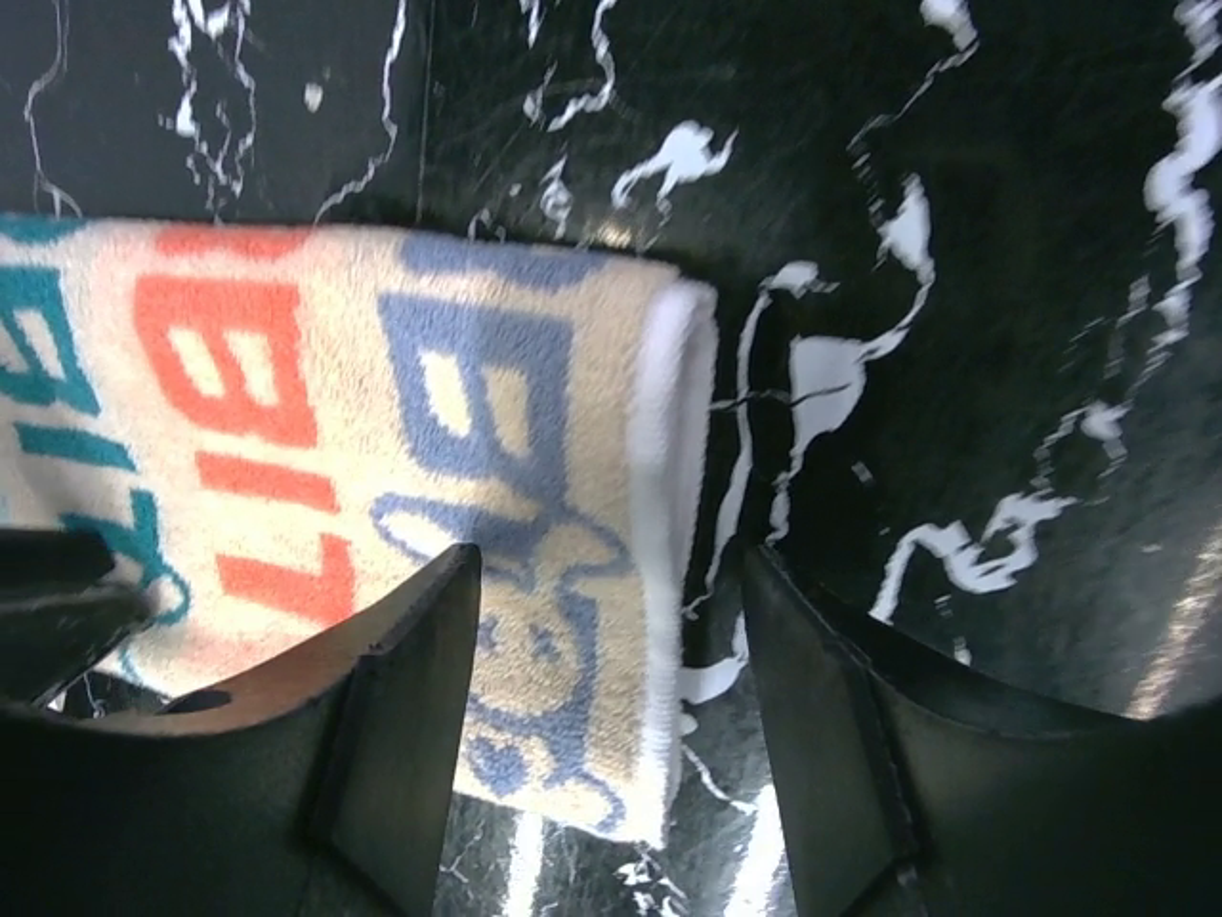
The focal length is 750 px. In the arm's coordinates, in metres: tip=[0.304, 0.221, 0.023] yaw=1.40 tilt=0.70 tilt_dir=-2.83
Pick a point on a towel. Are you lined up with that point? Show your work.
Towel: at (281, 411)
Going straight down, the gripper lands at: (609, 564)
Gap right in the picture ≈ -0.068 m
Gap up in the picture ≈ 0.028 m
Picture right, in the arm's axes = (cos(yaw), sin(yaw)) = (cos(1.40), sin(1.40)) = (0.170, 0.985)
Picture up, in the arm's axes = (-sin(yaw), cos(yaw)) = (-0.985, 0.170)
Move = gap right · picture right + gap up · picture up = -0.068 · (0.170, 0.985) + 0.028 · (-0.985, 0.170) = (-0.039, -0.062) m
Target = tip + move = (0.304, 0.221) + (-0.039, -0.062) = (0.265, 0.159) m
Distance to move = √((-0.039)² + (-0.062)²) = 0.073 m
Lined up (within 0.02 m)? 0.073 ≥ 0.02, so no
